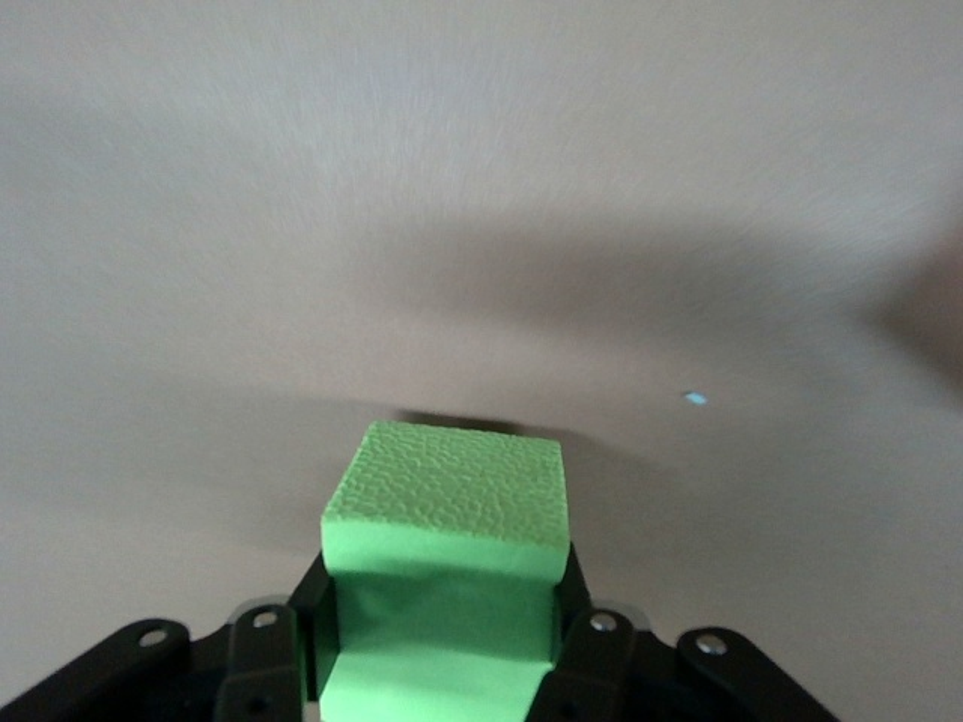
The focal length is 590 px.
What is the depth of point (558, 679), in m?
0.09
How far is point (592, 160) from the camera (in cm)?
17.6
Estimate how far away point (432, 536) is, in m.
0.14
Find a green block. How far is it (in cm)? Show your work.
Pixel: (446, 519)
Endpoints: (330, 572), (563, 572)
Apparent span = 563 - 330 = 233 px
True span ≈ 5.5 cm
Distance from the camera = focal length * true span / apparent span = 590 * 5.5 / 233 = 13.9 cm
